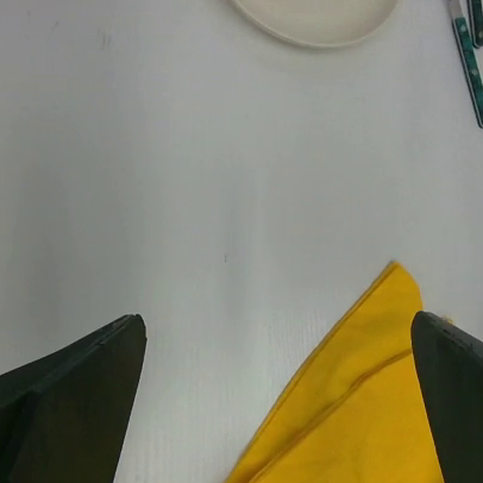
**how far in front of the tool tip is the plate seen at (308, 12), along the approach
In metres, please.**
0.372 metres

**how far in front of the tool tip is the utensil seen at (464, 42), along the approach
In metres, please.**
0.397 metres

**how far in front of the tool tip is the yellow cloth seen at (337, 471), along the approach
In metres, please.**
0.029 metres

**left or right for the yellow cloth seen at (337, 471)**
right

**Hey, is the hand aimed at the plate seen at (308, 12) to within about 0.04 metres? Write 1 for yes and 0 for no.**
0

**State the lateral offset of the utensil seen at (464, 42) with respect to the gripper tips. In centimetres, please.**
right by 19.0 centimetres

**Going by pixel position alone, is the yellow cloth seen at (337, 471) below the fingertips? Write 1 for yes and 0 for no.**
1

